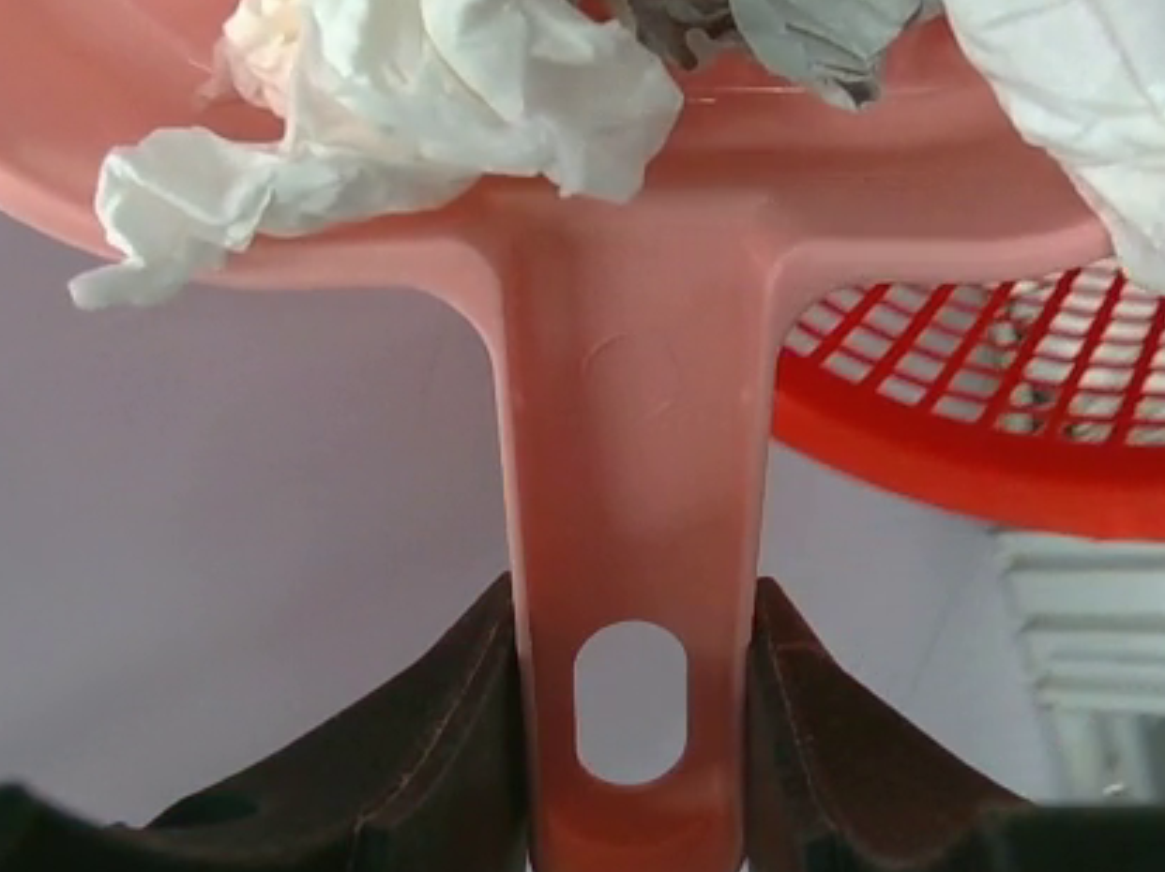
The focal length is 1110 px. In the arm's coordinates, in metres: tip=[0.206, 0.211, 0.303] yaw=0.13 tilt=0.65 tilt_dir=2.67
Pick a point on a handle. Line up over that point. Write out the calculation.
Handle: at (637, 336)
Spot straight below the gripper: (905, 357)
Gap right in the picture ≈ 0.013 m (measured in the arm's xy plane; from this camera angle, the point appears left of the landing spot)
Gap up in the picture ≈ 0.049 m
Picture right, in the arm's axes = (cos(yaw), sin(yaw)) = (cos(0.13), sin(0.13)) = (0.992, 0.130)
Picture up, in the arm's axes = (-sin(yaw), cos(yaw)) = (-0.130, 0.992)
Move = gap right · picture right + gap up · picture up = 0.013 · (0.992, 0.130) + 0.049 · (-0.130, 0.992) = (0.007, 0.050) m
Target = tip + move = (0.206, 0.211) + (0.007, 0.050) = (0.213, 0.261) m
Length of the move = √(0.007² + 0.050²) = 0.050 m
Lined up already (within 0.02 m)? 0.050 ≥ 0.02, so no
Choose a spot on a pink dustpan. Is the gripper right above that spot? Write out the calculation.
Pink dustpan: at (23, 46)
Spot straight below the gripper: (905, 357)
Gap right in the picture ≈ -0.040 m
Gap up in the picture ≈ 0.074 m
Picture right, in the arm's axes = (cos(yaw), sin(yaw)) = (cos(0.13), sin(0.13)) = (0.992, 0.130)
Picture up, in the arm's axes = (-sin(yaw), cos(yaw)) = (-0.130, 0.992)
Move = gap right · picture right + gap up · picture up = -0.040 · (0.992, 0.130) + 0.074 · (-0.130, 0.992) = (-0.049, 0.068) m
Target = tip + move = (0.206, 0.211) + (-0.049, 0.068) = (0.157, 0.279) m
Length of the move = √((-0.049)² + 0.068²) = 0.084 m
Lined up (within 0.02 m)? 0.084 ≥ 0.02, so no
